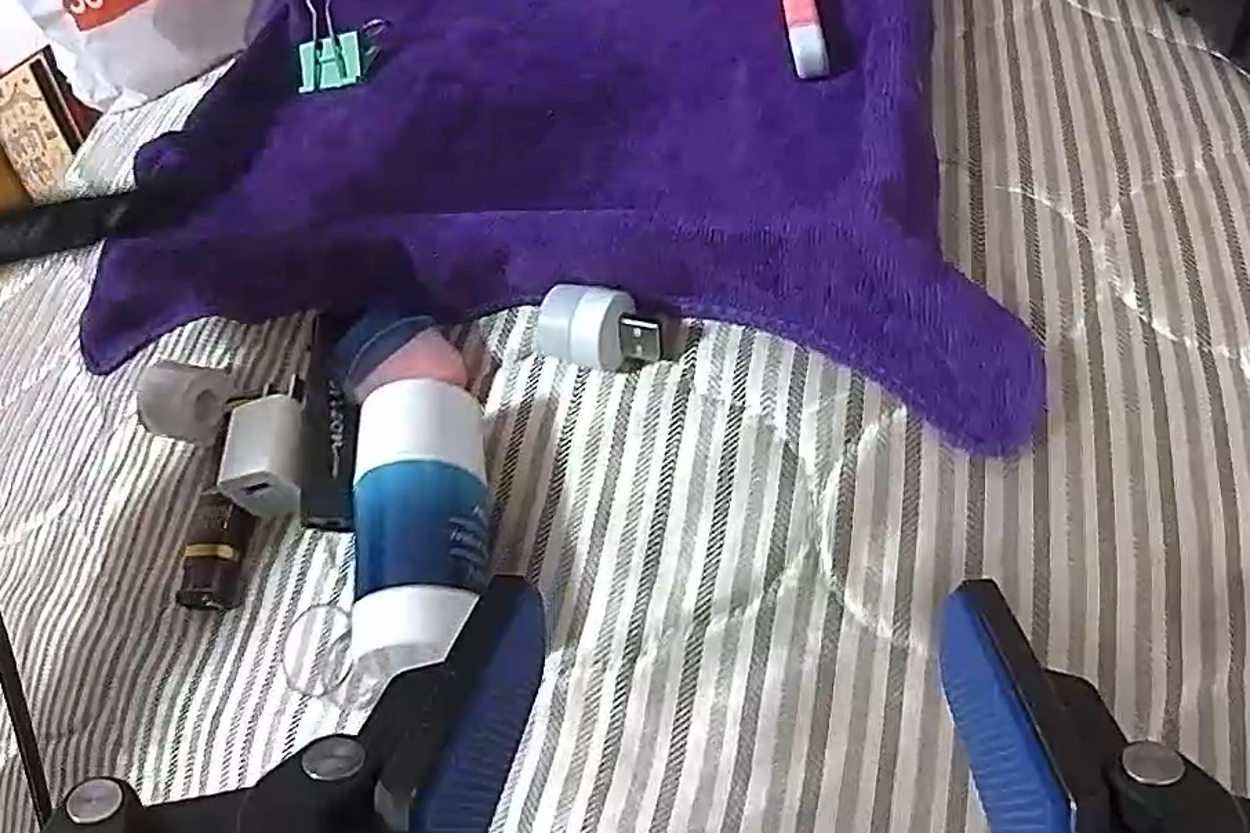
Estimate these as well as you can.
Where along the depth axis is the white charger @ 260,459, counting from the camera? It's about 22.5 cm away.
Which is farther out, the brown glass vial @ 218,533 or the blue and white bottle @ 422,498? That would be the brown glass vial.
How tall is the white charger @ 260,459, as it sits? I'd say 2.4 cm.
